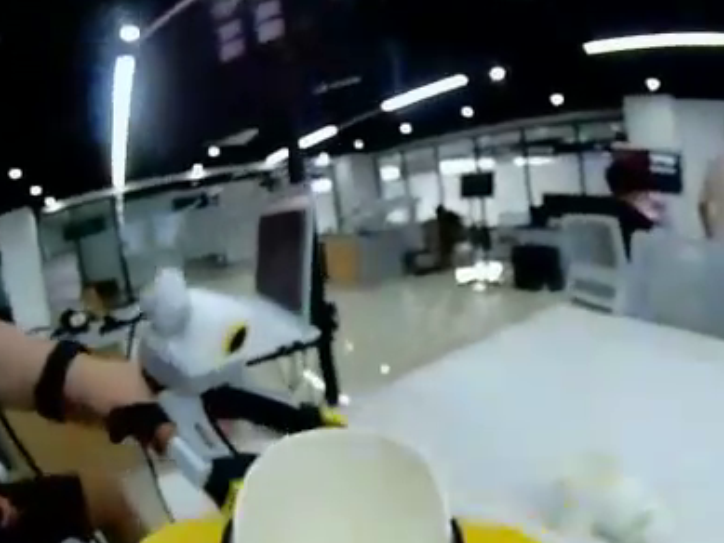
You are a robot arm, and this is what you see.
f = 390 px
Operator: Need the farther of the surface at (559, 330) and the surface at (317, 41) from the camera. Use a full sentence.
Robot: Comparing the surface at (559, 330) with the surface at (317, 41), the object at greater depth is the surface at (559, 330).
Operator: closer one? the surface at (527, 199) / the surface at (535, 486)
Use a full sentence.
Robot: Of the surface at (527, 199) and the surface at (535, 486), nearest the camera position is the surface at (535, 486).
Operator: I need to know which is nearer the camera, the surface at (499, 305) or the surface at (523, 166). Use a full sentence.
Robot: In the comparison between the surface at (499, 305) and the surface at (523, 166), the closer to the camera is the surface at (499, 305).
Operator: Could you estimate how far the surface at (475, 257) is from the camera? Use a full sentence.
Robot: The image puts the surface at (475, 257) at a depth of 5.5 metres.
